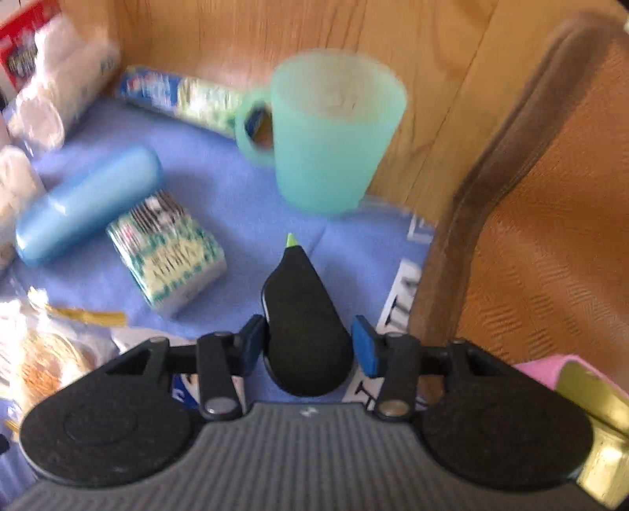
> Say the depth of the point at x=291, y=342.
about 5.0 inches
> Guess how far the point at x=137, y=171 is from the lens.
about 6.8 inches
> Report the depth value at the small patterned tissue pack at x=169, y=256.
about 6.0 inches
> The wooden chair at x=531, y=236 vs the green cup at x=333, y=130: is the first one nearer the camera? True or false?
false
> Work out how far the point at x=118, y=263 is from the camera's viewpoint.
about 6.7 inches
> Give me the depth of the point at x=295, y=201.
about 7.9 inches
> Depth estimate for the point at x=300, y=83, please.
about 5.5 inches
